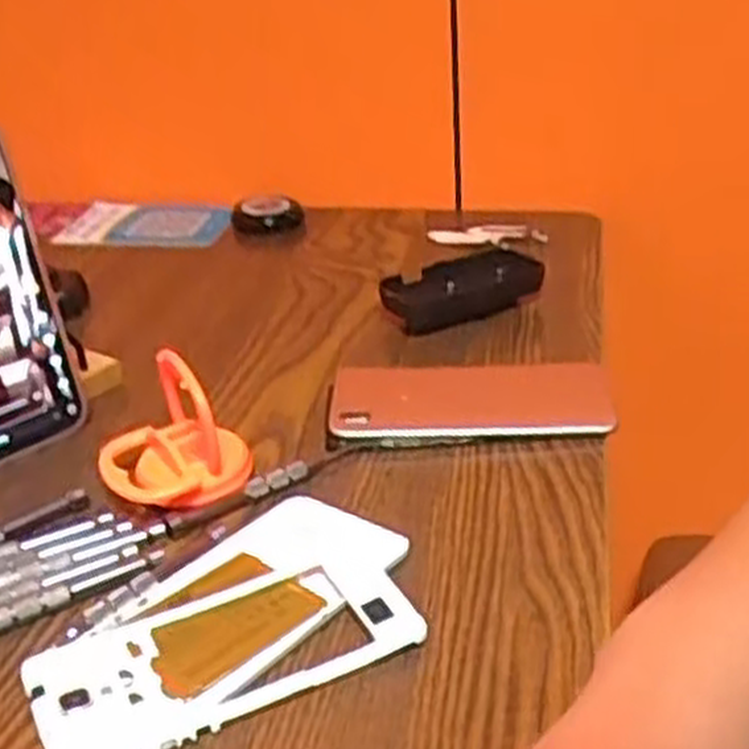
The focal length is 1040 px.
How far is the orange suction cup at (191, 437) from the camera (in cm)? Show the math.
Opposite edges: (156, 353), (249, 479)
Physical size ≈ 7.4 cm
Size in pixels = √((249 − 156)² + (479 − 353)²) = 157 px
Depth = focal length × physical size ÷ size in pixels = 1040 × 7.4 ÷ 157 = 49.0 cm
